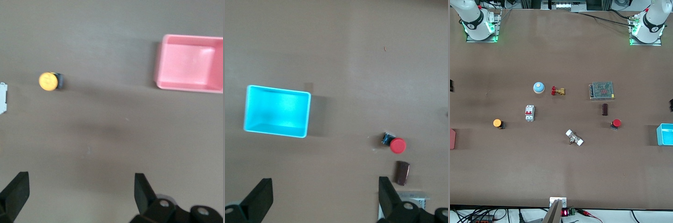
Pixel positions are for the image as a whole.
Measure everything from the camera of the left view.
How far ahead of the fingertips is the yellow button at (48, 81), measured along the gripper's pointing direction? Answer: 23.7 centimetres
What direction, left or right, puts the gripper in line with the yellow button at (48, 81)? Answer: left
